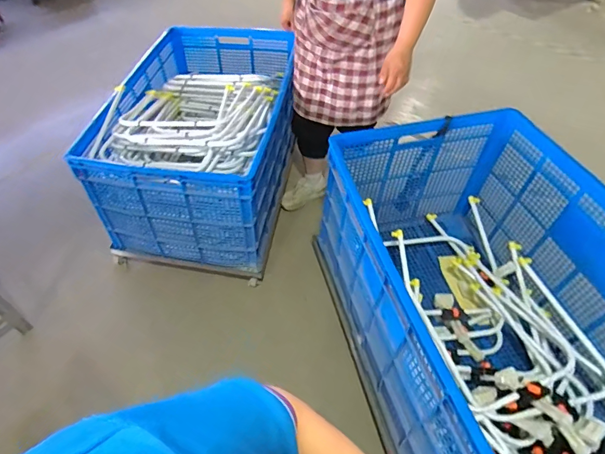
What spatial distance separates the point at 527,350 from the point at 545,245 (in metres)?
0.368

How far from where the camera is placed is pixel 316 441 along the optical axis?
33.8 centimetres

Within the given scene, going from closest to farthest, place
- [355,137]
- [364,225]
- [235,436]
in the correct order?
[235,436], [364,225], [355,137]

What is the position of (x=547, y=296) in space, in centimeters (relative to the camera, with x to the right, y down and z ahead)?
(83.6, 23.5, 149.8)

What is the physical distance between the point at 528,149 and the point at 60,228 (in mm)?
2042

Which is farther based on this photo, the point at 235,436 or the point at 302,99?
the point at 302,99

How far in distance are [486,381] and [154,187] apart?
48.64 inches

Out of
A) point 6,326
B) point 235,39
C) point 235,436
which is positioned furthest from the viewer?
point 235,39

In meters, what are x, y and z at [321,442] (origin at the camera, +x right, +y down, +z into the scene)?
(0.014, 0.178, 0.340)

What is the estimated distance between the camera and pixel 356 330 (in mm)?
1477

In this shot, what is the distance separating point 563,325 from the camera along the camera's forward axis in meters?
1.469

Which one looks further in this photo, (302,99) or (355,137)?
(302,99)

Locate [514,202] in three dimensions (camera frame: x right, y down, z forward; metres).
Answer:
(0.778, -0.096, 1.588)

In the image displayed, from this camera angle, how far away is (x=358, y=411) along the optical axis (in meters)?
1.404

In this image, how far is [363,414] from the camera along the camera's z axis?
1393 mm

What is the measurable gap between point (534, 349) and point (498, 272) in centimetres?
28.3

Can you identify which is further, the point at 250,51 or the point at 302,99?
the point at 250,51

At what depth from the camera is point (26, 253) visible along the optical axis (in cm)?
172.0

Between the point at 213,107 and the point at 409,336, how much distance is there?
1.272m

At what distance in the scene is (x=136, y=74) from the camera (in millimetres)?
1627

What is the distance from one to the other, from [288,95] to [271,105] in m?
0.125

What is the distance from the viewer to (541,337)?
1.464 m

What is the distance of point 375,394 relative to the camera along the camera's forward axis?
1359mm
